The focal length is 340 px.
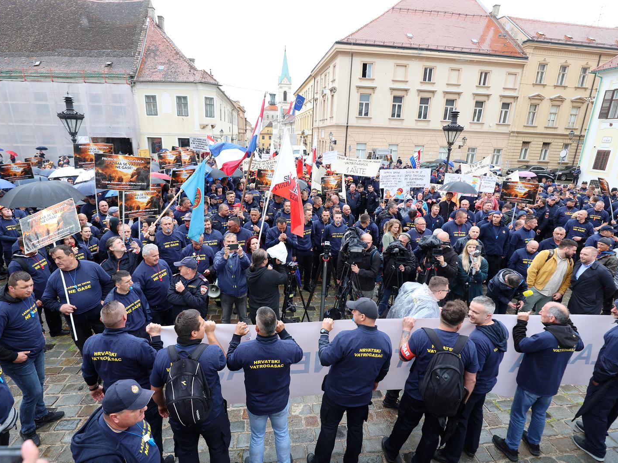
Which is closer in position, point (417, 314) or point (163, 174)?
point (417, 314)

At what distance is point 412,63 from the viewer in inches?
1279

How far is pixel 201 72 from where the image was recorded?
30.9 meters

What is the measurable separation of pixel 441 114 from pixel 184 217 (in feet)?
107

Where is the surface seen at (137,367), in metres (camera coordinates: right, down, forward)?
(-1.68, 1.33, 3.32)

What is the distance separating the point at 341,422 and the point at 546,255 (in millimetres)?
4379

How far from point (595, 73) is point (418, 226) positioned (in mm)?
30293

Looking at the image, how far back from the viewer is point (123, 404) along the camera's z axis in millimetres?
2239

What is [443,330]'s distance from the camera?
3.41m

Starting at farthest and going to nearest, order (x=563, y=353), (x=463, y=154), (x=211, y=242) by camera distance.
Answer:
1. (x=463, y=154)
2. (x=211, y=242)
3. (x=563, y=353)

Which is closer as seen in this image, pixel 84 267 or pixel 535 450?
pixel 535 450

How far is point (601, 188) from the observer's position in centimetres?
1316

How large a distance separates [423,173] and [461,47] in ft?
99.4

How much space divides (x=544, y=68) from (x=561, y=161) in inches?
375

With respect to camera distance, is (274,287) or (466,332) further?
(274,287)

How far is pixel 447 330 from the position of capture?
338 centimetres

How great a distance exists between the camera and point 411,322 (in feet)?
13.4

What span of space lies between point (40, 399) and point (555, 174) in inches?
1478

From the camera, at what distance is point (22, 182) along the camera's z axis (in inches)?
476

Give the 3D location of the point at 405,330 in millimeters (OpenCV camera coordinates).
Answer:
(1178, 1205, 4163)

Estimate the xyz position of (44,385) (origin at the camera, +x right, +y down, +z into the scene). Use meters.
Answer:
(-3.74, 2.17, 4.79)

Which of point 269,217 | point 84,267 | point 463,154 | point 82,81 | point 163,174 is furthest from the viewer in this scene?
point 463,154

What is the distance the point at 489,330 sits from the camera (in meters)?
3.50
